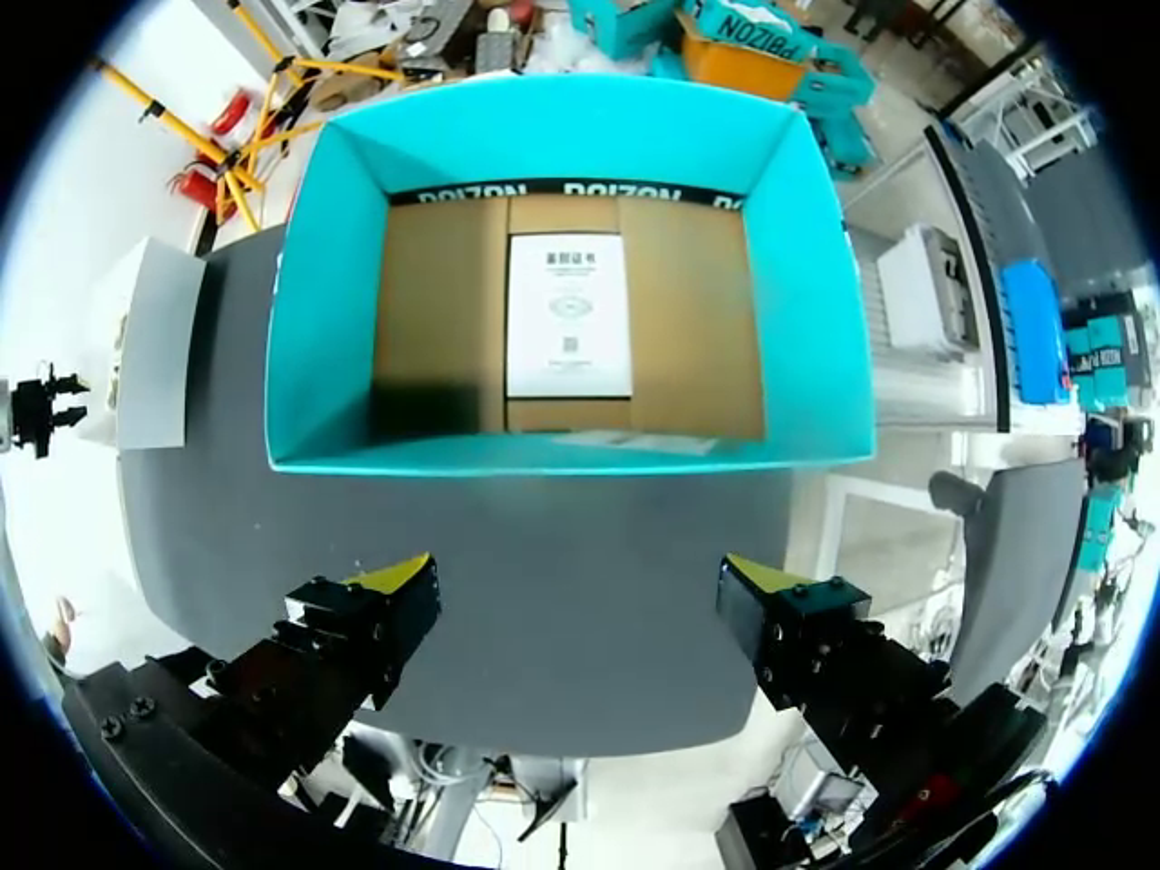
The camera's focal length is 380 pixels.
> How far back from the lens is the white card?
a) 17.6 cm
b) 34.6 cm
b
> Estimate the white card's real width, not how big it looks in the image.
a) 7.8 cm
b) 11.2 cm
b
